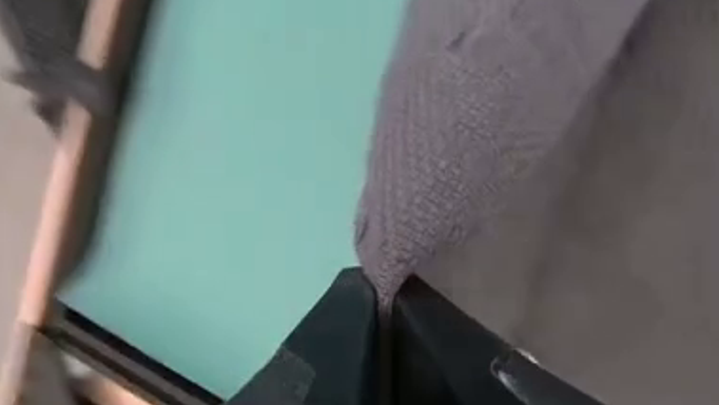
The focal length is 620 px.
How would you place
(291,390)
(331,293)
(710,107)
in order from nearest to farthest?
(291,390), (331,293), (710,107)

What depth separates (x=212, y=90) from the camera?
1.067 feet

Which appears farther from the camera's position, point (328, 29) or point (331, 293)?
point (328, 29)

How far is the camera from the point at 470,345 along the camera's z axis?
77 millimetres

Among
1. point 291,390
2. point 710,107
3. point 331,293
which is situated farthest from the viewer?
point 710,107

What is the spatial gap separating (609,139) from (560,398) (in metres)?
0.227

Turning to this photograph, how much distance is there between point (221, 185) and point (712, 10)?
0.236 metres

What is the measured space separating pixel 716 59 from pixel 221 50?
0.750 feet

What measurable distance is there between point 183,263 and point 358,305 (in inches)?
10.32

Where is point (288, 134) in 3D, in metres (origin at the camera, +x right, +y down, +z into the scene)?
(-0.037, -0.035, 0.312)

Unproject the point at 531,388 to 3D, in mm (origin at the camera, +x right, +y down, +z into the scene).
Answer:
(18, 20, 66)

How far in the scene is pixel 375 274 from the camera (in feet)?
0.336

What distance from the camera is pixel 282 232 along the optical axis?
1.025 feet

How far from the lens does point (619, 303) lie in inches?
10.78

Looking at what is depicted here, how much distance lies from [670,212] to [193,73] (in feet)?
0.789

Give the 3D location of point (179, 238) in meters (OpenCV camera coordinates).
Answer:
(-0.099, 0.020, 0.332)

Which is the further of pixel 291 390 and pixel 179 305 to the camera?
pixel 179 305

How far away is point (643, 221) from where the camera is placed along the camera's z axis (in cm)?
26.8

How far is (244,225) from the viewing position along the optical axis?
0.319 metres

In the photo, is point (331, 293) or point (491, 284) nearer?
point (331, 293)

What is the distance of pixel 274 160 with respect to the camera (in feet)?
1.031

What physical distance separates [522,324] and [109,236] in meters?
0.230

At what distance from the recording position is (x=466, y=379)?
0.222 ft
